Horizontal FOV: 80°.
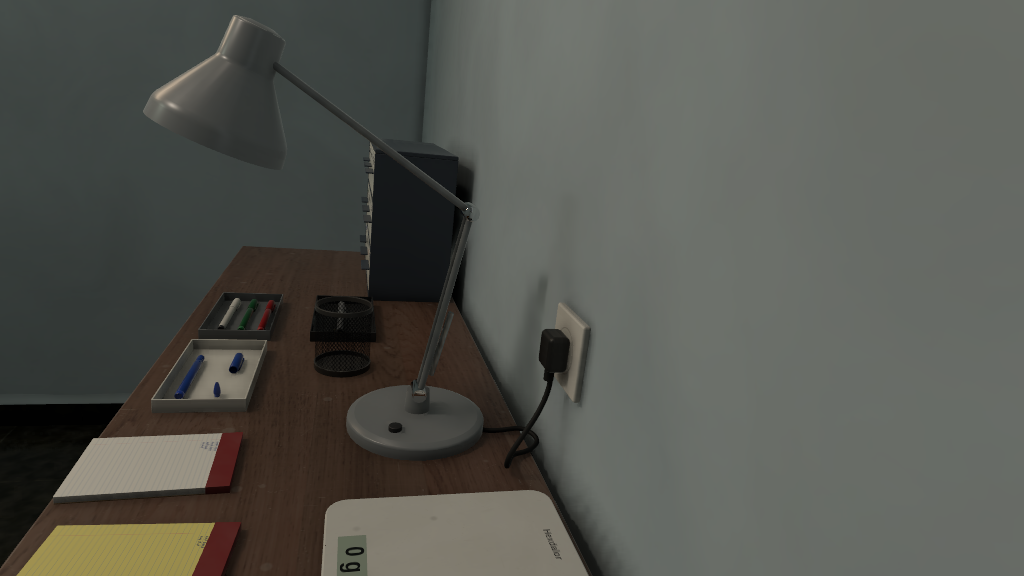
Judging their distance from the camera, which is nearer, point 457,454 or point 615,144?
point 615,144

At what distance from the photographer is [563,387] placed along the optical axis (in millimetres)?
662

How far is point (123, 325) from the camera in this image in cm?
209.0

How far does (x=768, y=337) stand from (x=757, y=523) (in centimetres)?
11.0

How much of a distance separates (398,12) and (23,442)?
186.2 cm

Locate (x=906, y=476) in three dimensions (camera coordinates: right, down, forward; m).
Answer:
(0.172, 0.082, 0.268)

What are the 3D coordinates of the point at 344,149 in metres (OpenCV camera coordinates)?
(-0.573, -0.473, 2.100)

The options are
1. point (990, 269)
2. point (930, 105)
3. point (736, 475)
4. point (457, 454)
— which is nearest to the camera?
point (990, 269)

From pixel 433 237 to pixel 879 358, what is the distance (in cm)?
101.3

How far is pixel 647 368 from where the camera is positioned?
50.0cm

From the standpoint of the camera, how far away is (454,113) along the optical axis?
4.887ft

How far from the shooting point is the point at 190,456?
0.644 metres

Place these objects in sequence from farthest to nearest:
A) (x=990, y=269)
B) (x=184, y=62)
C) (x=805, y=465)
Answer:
(x=184, y=62), (x=805, y=465), (x=990, y=269)

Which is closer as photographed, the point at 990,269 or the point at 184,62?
the point at 990,269

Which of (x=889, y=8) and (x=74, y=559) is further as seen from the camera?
(x=74, y=559)

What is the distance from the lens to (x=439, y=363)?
3.184 ft

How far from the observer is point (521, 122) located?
0.898 m

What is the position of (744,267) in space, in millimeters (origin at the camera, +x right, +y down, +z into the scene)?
(145, -13, 383)

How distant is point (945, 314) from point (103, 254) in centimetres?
232.6

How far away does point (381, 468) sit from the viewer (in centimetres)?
67.4

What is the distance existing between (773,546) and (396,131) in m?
1.982

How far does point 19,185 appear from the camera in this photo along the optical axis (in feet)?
6.238

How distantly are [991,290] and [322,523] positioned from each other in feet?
1.785
